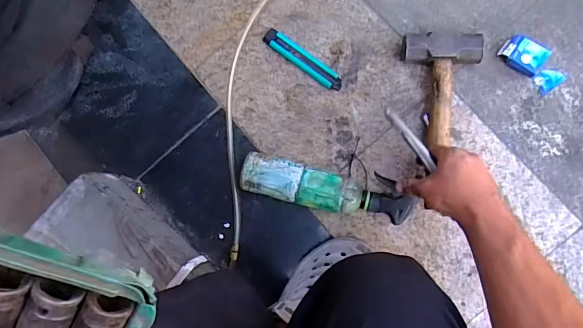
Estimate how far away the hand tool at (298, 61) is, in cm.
68.9
